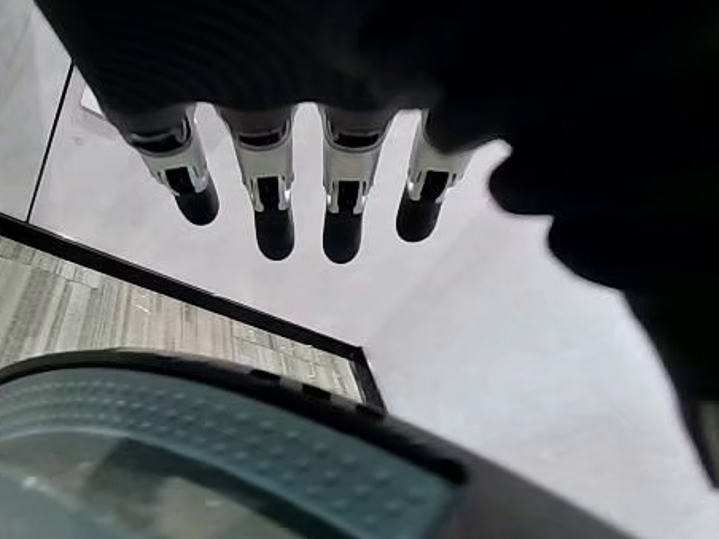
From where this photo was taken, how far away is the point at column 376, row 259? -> 1078 millimeters.
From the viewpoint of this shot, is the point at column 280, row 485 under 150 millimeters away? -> Yes.
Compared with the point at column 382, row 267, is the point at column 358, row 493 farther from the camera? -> No.
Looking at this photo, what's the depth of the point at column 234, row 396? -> 99 millimeters.
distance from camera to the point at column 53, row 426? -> 117 millimeters.
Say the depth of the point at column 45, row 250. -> 878 millimeters.
